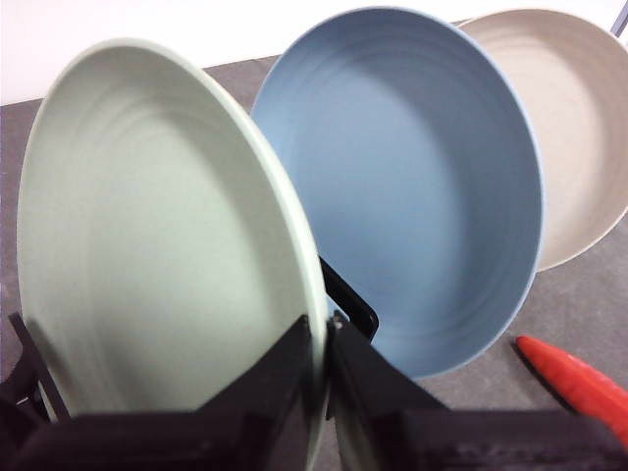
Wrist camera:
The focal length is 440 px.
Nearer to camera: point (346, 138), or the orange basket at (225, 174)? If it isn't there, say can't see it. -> can't see it
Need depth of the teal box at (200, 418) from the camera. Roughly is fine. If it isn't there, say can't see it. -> can't see it
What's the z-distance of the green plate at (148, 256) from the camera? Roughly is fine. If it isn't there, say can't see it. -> Approx. 178 mm
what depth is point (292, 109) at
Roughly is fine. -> Approx. 295 mm
